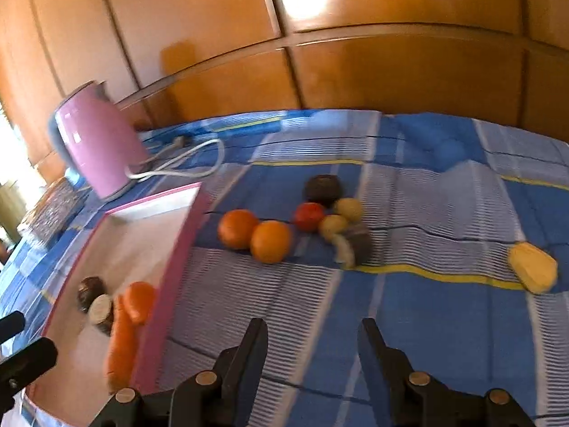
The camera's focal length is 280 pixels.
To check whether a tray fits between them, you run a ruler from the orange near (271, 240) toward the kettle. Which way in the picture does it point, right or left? left
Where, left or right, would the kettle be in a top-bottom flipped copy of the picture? left
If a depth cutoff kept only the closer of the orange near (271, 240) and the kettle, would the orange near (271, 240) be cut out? no
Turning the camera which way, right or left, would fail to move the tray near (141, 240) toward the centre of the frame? right
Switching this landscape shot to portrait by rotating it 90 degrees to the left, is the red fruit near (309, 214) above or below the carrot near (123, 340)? above
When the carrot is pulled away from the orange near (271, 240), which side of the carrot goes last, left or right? right
